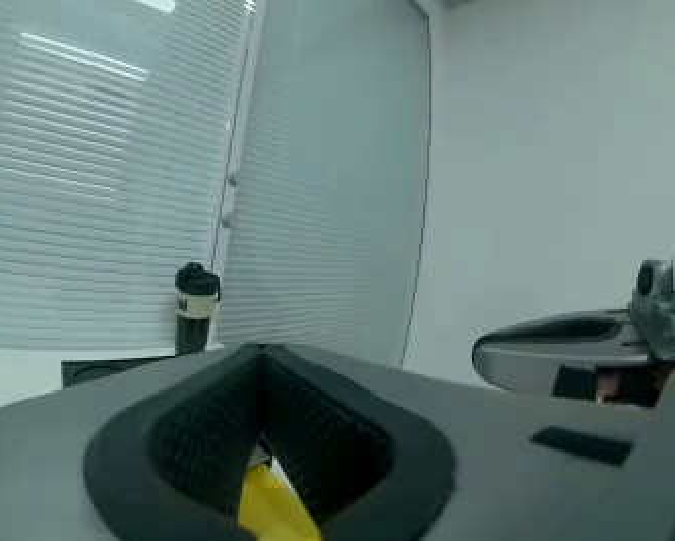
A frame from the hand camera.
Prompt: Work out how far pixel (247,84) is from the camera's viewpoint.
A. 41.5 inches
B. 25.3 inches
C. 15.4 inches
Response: B. 25.3 inches

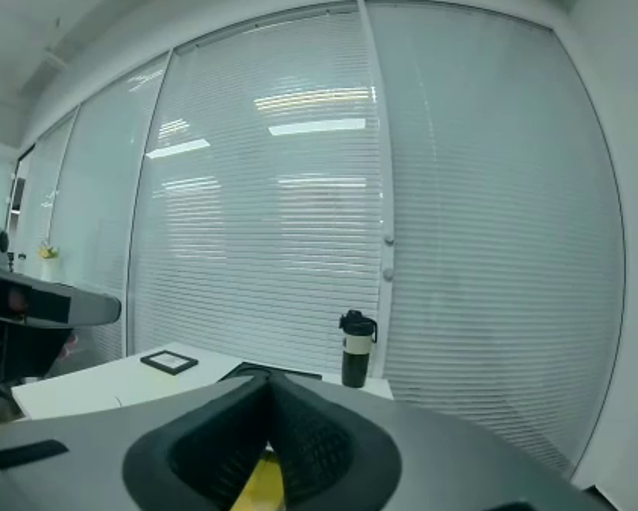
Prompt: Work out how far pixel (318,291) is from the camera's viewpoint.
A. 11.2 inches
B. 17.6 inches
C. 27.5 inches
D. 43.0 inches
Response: C. 27.5 inches

